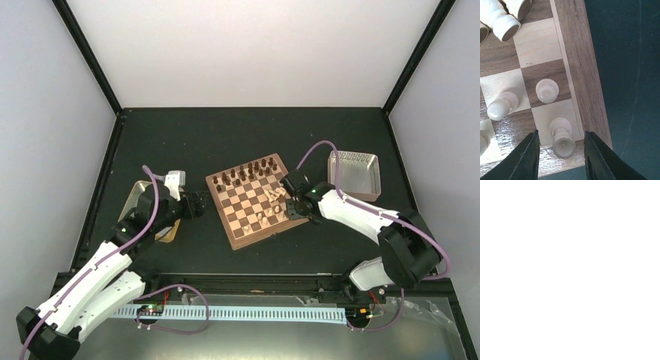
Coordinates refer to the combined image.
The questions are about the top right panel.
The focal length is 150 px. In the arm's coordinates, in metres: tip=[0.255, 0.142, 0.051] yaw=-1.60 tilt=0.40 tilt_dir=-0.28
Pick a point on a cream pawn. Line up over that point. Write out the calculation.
Cream pawn: at (563, 138)
Going straight down, the gripper lands at: (561, 140)
Offset right in the image ≈ 0.000 m
Offset up in the image ≈ 0.006 m
Image right, in the arm's axes = (cos(yaw), sin(yaw)) = (cos(-1.60), sin(-1.60)) = (-0.029, -1.000)
Image up, in the arm's axes = (-sin(yaw), cos(yaw)) = (1.000, -0.029)
Move = offset right × image right + offset up × image up = 0.000 × (-0.029, -1.000) + 0.006 × (1.000, -0.029) = (0.006, 0.000) m
Goal = tip + move = (0.255, 0.142) + (0.006, 0.000) = (0.261, 0.142) m
Distance to move = √(0.006² + 0.000²) = 0.006 m
Lined up already (within 0.02 m)? 0.006 < 0.02, so yes
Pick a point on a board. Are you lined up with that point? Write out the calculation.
Board: at (578, 52)
Going straight down, the gripper lands at: (561, 140)
Offset right in the image ≈ 0.014 m
Offset up in the image ≈ 0.057 m
Image right, in the arm's axes = (cos(yaw), sin(yaw)) = (cos(-1.60), sin(-1.60)) = (-0.029, -1.000)
Image up, in the arm's axes = (-sin(yaw), cos(yaw)) = (1.000, -0.029)
Move = offset right × image right + offset up × image up = 0.014 × (-0.029, -1.000) + 0.057 × (1.000, -0.029) = (0.057, -0.016) m
Goal = tip + move = (0.255, 0.142) + (0.057, -0.016) = (0.312, 0.126) m
Distance to move = √(0.057² + (-0.016)²) = 0.059 m
Lined up (within 0.02 m)? 0.059 ≥ 0.02, so no
